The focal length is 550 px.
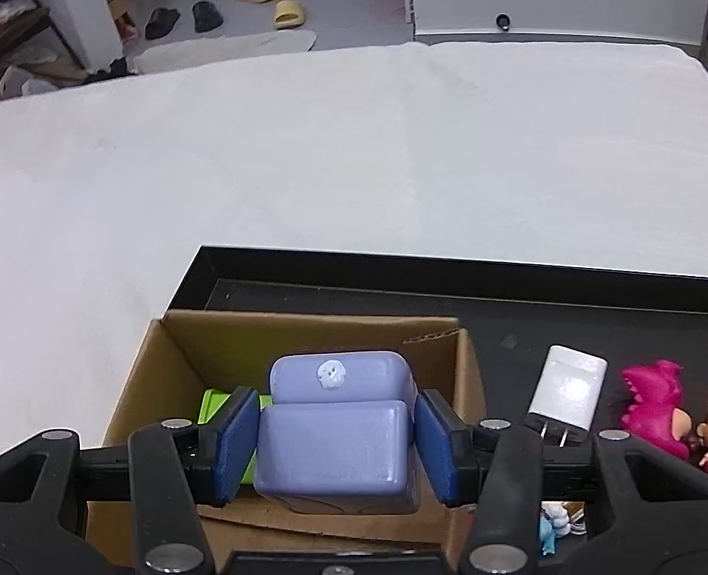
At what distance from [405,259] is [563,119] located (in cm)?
26.7

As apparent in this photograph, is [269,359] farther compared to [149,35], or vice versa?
[149,35]

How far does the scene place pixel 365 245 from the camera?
432 millimetres

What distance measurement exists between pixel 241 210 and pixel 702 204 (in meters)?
0.408

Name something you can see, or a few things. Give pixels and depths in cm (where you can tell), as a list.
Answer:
- small blue toy (547, 528)
- pink dinosaur toy (652, 404): 27.3 cm
- lilac block (334, 430): 12.6 cm
- open cardboard box (145, 378): 25.6 cm
- white cloth (100, 193): 53.8 cm
- green block (219, 404)

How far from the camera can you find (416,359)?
0.259 m

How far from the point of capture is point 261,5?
2026 millimetres

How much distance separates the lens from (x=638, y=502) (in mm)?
65

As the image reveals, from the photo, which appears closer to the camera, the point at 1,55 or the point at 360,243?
the point at 360,243

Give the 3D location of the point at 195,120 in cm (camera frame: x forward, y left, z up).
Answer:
(60.8, 18.5, 19.5)

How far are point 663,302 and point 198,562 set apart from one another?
0.361 meters

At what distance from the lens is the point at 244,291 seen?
0.410 metres

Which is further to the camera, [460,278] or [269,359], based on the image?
[460,278]

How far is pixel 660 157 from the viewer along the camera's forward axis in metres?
0.446

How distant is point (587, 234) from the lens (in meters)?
0.403

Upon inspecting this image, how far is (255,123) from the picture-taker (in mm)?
579

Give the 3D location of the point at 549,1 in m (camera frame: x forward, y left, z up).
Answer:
(1.411, -0.587, 0.844)

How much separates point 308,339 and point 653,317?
0.781 feet
